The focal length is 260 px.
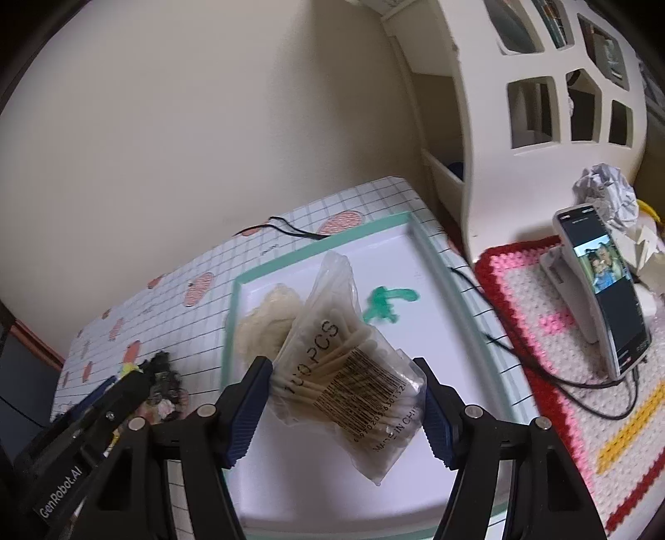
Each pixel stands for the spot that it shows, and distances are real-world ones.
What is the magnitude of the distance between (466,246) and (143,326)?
55.0cm

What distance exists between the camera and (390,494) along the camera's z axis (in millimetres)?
139

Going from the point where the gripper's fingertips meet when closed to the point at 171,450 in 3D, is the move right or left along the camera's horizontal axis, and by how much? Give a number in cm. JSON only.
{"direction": "left", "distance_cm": 5.4}

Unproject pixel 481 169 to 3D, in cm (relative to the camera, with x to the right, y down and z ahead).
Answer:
(12.0, -10.3, 16.9)

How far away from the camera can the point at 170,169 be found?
0.387 metres

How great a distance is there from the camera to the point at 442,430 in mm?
71

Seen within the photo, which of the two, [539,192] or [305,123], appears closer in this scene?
[539,192]

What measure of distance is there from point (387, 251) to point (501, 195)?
140 millimetres

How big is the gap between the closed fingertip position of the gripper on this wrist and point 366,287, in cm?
14.2

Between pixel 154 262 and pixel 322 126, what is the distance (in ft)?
1.714

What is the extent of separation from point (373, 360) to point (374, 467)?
5.1 cm

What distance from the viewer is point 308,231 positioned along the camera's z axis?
0.372m

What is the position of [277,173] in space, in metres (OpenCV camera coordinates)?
(-0.114, -0.229, 0.444)

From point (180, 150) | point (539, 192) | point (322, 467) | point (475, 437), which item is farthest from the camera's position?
point (180, 150)

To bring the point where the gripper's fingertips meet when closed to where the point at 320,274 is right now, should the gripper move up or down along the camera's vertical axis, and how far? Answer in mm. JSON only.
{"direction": "up", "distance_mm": 45}

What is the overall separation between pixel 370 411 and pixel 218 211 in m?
0.516

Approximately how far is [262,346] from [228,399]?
0.425 ft

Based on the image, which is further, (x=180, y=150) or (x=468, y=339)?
(x=180, y=150)

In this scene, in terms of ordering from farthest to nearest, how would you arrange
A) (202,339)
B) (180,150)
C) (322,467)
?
(180,150) > (202,339) > (322,467)

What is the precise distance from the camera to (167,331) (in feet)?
1.150

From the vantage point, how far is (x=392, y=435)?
9.2cm

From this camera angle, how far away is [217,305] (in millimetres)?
341

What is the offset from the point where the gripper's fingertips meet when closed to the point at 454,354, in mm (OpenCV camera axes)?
(94, 13, 60)

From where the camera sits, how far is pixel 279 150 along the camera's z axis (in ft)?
1.341

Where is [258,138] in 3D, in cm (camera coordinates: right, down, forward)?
(-14.2, -28.0, 38.5)

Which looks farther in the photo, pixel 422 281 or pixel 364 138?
pixel 364 138

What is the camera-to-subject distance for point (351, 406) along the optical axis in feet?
0.318
